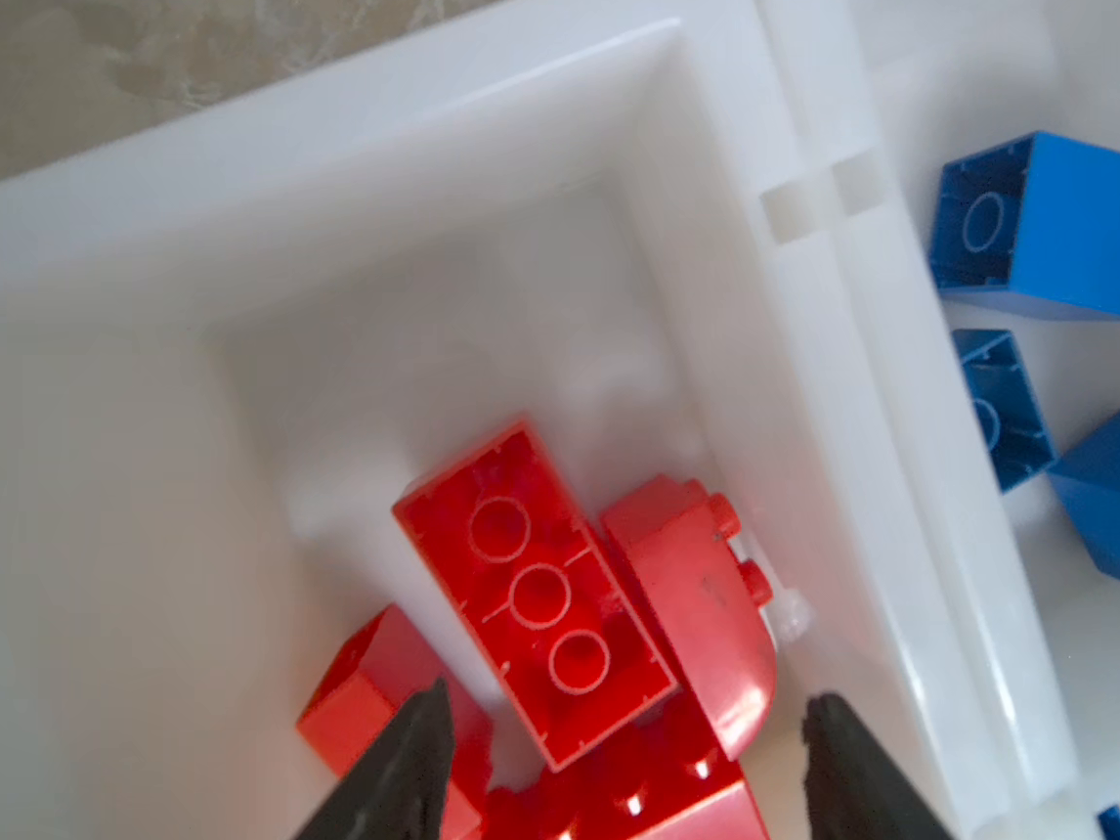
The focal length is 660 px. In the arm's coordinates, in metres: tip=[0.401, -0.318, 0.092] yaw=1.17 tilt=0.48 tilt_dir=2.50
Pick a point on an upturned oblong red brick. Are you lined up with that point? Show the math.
Upturned oblong red brick: pixel (537, 594)
Spot straight below the gripper: (614, 619)
Error right in the picture ≈ -0.016 m
Error up in the picture ≈ 0.005 m
Picture right, in the arm's axes = (cos(yaw), sin(yaw)) = (cos(1.17), sin(1.17)) = (0.390, 0.921)
Picture up, in the arm's axes = (-sin(yaw), cos(yaw)) = (-0.921, 0.390)
Move = error right × picture right + error up × picture up = -0.016 × (0.390, 0.921) + 0.005 × (-0.921, 0.390) = (-0.011, -0.013) m
New position = tip + move = (0.401, -0.318) + (-0.011, -0.013) = (0.390, -0.331) m
Distance to move = √((-0.011)² + (-0.013)²) = 0.017 m
Lined up (within 0.02 m)? 0.017 < 0.02, so yes
